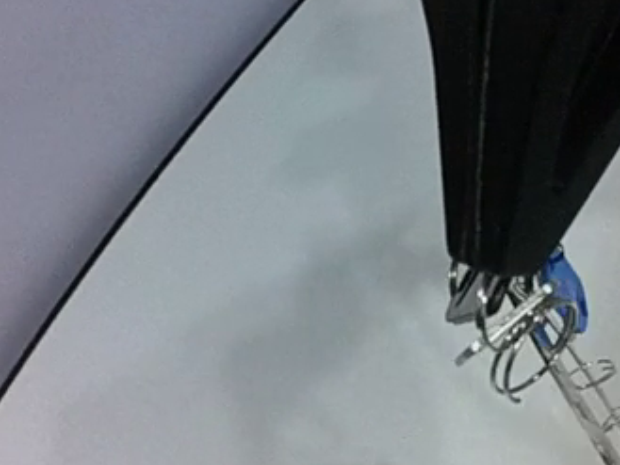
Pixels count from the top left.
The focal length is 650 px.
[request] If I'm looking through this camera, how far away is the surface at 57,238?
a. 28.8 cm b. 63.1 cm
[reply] b
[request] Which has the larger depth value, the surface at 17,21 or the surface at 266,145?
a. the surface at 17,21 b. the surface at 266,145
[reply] b
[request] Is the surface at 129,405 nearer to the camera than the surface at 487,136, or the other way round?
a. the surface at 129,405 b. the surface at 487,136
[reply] b
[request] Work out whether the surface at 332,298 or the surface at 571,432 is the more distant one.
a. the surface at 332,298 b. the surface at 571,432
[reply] a
